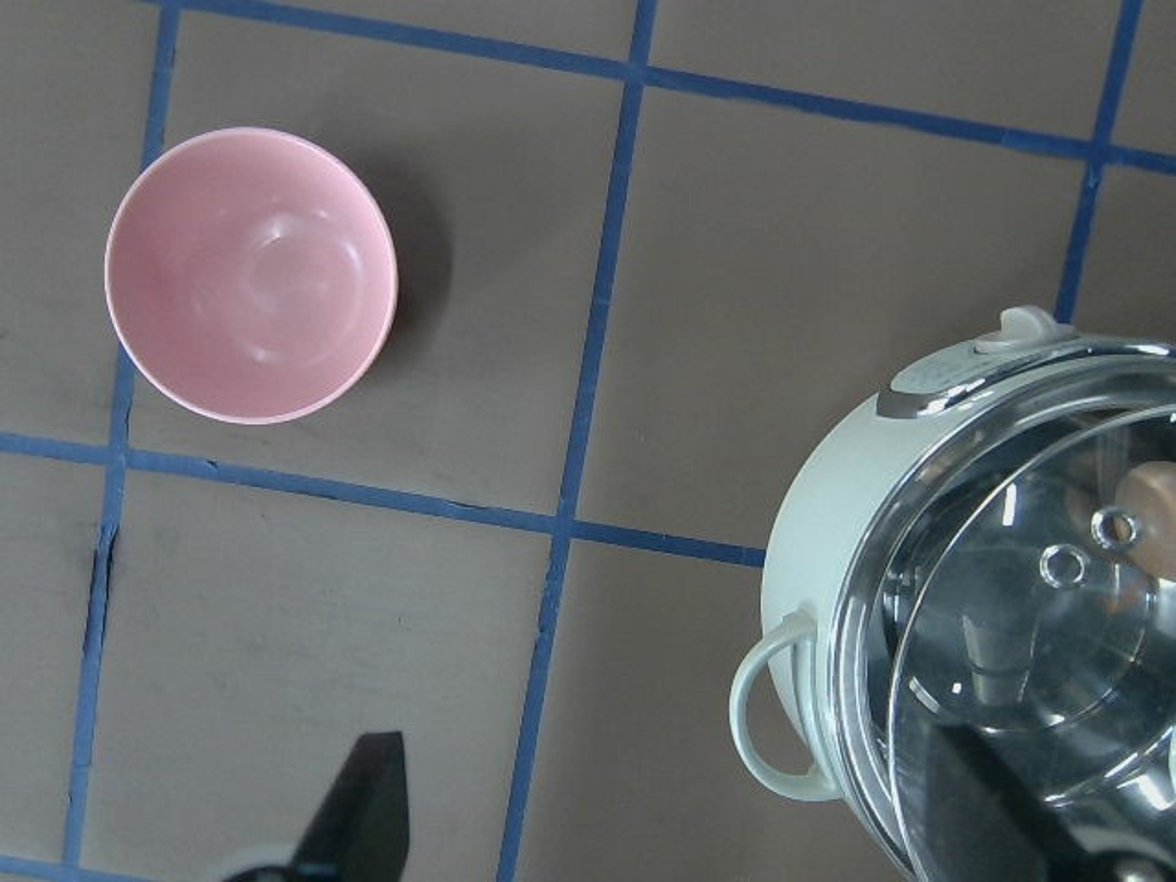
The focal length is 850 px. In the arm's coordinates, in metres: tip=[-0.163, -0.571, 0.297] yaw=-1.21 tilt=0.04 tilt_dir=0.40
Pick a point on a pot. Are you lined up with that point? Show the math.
Pot: pixel (965, 647)
Where the gripper would land: (617, 512)
Error right in the image ~ 0.167 m
Error up in the image ~ -0.060 m
Image right, in the arm's axes = (cos(yaw), sin(yaw)) = (cos(-1.21), sin(-1.21)) = (0.353, -0.936)
Image up, in the arm's axes = (-sin(yaw), cos(yaw)) = (0.936, 0.353)
Move = error right * image right + error up * image up = 0.167 * (0.353, -0.936) + (-0.060) * (0.936, 0.353) = (0.003, -0.177) m
New position = tip + move = (-0.163, -0.571) + (0.003, -0.177) = (-0.160, -0.748) m
Length of the move = sqrt(0.003**2 + (-0.177)**2) = 0.177 m
Lined up (within 0.02 m)? 0.177 >= 0.02, so no
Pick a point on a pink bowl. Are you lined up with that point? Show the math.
Pink bowl: pixel (250, 256)
Where the gripper would land: (617, 512)
Error right in the image ~ -0.187 m
Error up in the image ~ 0.135 m
Image right, in the arm's axes = (cos(yaw), sin(yaw)) = (cos(-1.21), sin(-1.21)) = (0.353, -0.936)
Image up, in the arm's axes = (-sin(yaw), cos(yaw)) = (0.936, 0.353)
Move = error right * image right + error up * image up = -0.187 * (0.353, -0.936) + 0.135 * (0.936, 0.353) = (0.060, 0.223) m
New position = tip + move = (-0.163, -0.571) + (0.060, 0.223) = (-0.103, -0.348) m
Length of the move = sqrt(0.060**2 + 0.223**2) = 0.231 m
Lined up (within 0.02 m)? 0.231 >= 0.02, so no
